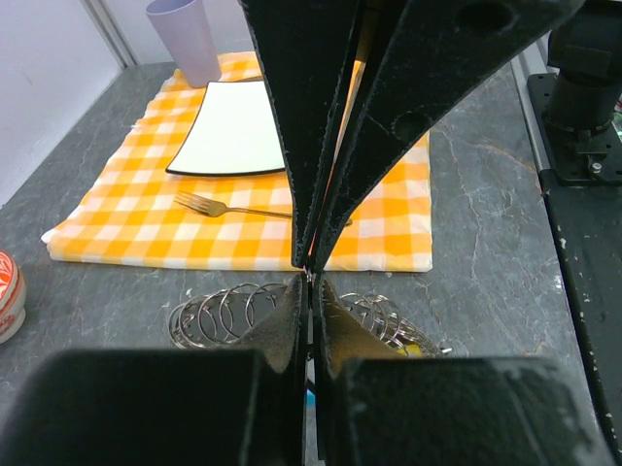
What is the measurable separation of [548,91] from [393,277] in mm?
325

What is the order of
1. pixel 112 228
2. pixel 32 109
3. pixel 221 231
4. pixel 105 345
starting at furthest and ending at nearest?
pixel 32 109
pixel 112 228
pixel 221 231
pixel 105 345

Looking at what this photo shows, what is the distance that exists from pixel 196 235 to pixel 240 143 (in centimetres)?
14.7

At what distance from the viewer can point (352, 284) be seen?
36.0 centimetres

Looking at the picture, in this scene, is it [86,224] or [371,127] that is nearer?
[371,127]

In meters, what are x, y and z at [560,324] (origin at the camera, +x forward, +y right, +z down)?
(0.305, 0.197, 0.073)

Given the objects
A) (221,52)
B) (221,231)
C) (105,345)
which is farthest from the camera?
(221,52)

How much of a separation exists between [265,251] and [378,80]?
32.9cm

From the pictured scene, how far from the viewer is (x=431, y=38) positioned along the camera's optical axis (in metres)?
0.061

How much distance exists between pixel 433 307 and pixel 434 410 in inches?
12.61

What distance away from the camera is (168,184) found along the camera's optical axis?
493 mm

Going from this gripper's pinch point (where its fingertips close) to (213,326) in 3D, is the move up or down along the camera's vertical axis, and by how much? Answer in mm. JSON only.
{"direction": "down", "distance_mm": 68}

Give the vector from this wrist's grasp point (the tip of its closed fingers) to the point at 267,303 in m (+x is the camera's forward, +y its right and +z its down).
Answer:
(0.215, -0.045, 0.047)

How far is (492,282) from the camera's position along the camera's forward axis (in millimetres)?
338

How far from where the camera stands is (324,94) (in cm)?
8.2

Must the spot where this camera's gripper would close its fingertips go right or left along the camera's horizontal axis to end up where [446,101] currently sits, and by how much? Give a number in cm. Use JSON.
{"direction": "right", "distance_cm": 2.8}

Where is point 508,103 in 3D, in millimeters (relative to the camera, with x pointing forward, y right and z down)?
(483, 245, -168)

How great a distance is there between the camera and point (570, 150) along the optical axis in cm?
40.2

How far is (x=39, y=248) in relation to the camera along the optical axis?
47.0 centimetres

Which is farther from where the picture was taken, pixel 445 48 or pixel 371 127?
pixel 371 127

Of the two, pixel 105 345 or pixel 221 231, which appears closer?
pixel 105 345

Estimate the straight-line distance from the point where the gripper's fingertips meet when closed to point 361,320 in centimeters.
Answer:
19.7

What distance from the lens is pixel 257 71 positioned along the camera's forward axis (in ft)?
2.110

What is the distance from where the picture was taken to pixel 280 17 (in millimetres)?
66

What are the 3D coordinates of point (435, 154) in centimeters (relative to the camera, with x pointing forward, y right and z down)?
(44.8, 14.0, -9.4)

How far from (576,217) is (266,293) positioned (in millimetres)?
306

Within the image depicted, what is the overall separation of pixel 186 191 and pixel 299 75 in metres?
0.418
